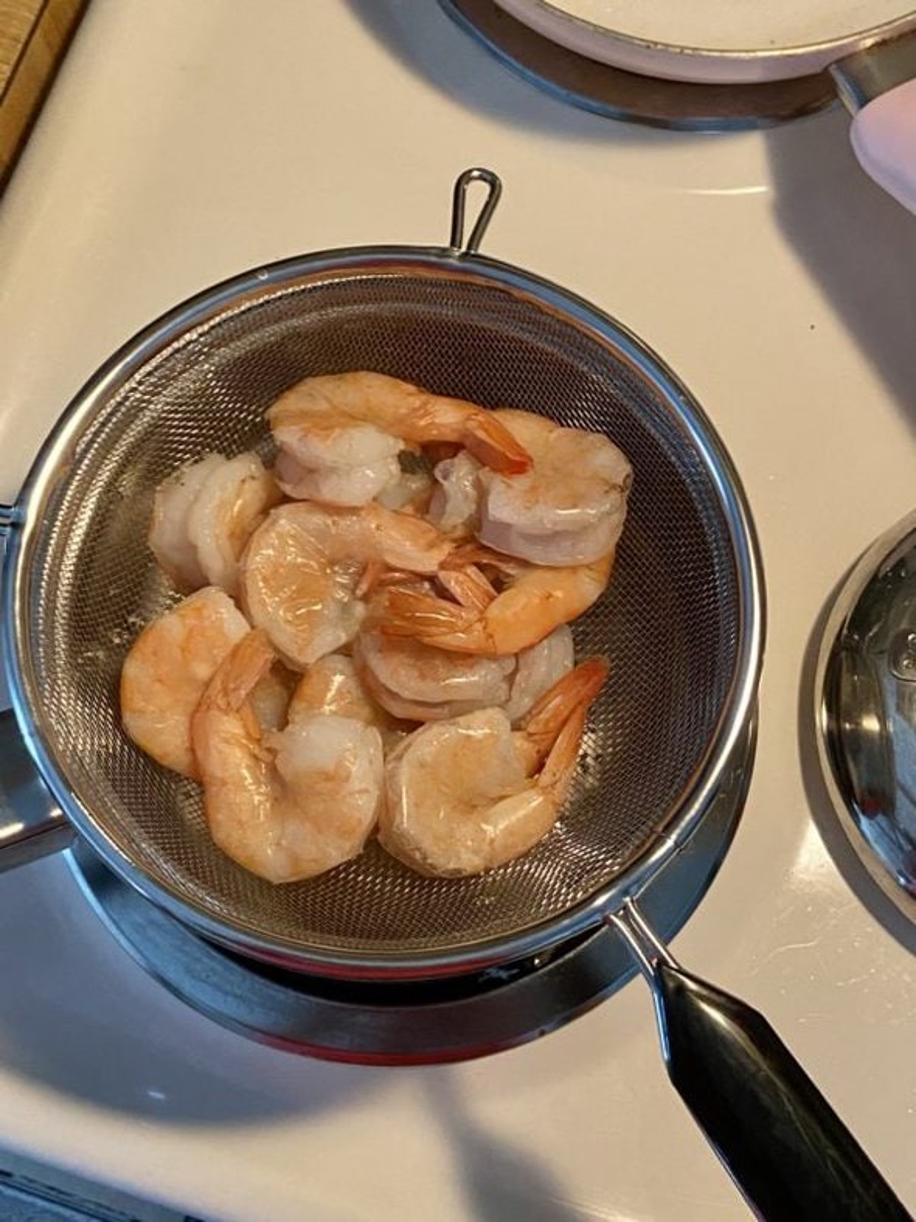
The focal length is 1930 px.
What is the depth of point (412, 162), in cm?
57.1
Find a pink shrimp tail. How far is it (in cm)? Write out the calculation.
Position in the image: (565, 713)
Endpoints: (542, 780), (593, 659)
Size in pixels = √((593 − 542)² + (780 − 659)²) = 131 px
Real size ≈ 3.5 cm
Depth = focal length × real size ÷ size in pixels = 1930 × 3.5 ÷ 131 = 51.6 cm
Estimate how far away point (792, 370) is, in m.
0.55
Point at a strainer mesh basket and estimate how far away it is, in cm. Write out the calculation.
Position in the image: (629, 626)
Endpoints: (33, 576), (735, 614)
Size in pixels = √((735 − 33)² + (614 − 576)²) = 703 px
Real size ≈ 18.9 cm
Depth = focal length × real size ÷ size in pixels = 1930 × 18.9 ÷ 703 = 51.9 cm
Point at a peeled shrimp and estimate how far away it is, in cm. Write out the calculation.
Position in the image: (373, 433)
Endpoints: (274, 437), (506, 430)
Size in pixels = √((506 − 274)² + (437 − 430)²) = 232 px
Real size ≈ 6.1 cm
Depth = focal length × real size ÷ size in pixels = 1930 × 6.1 ÷ 232 = 50.7 cm
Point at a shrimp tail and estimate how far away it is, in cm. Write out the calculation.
Position in the image: (421, 615)
Endpoints: (373, 609), (478, 621)
Size in pixels = √((478 − 373)² + (621 − 609)²) = 106 px
Real size ≈ 2.7 cm
Depth = focal length × real size ÷ size in pixels = 1930 × 2.7 ÷ 106 = 49.2 cm
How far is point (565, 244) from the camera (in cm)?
56.3
